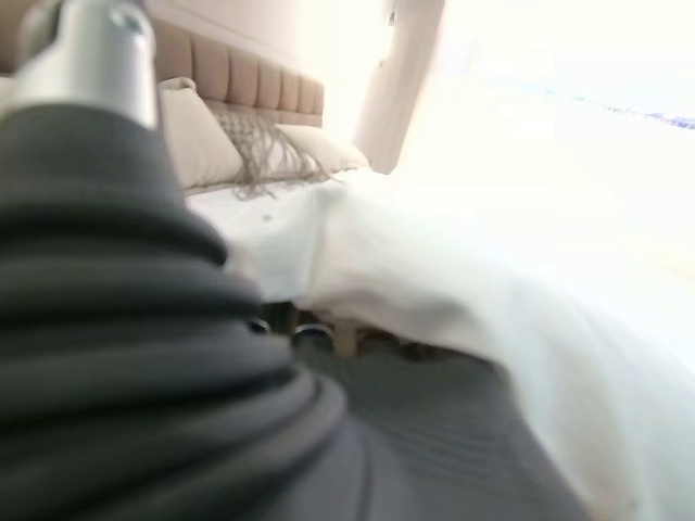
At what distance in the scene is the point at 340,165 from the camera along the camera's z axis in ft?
4.83

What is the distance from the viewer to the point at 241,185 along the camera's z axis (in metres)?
0.98

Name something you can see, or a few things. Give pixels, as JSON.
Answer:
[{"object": "duvet", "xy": [456, 282]}]
